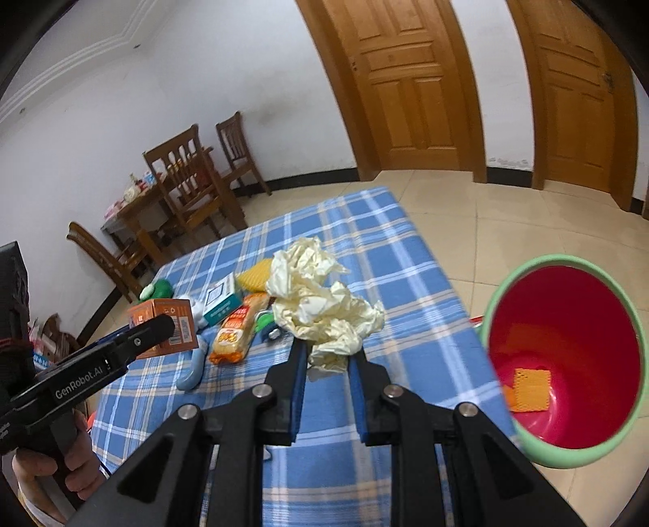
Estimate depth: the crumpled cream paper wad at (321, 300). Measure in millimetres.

111 millimeters

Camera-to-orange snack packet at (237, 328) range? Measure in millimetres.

257 millimeters

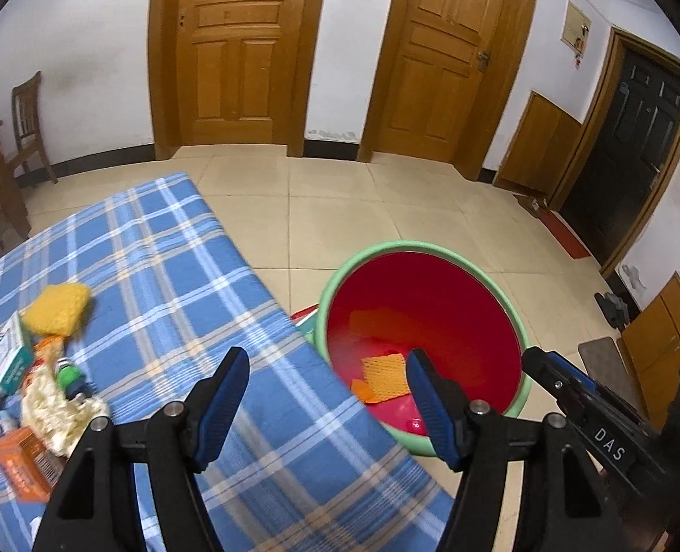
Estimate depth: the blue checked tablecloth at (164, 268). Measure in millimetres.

238 millimeters

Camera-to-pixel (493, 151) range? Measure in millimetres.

1782 millimeters

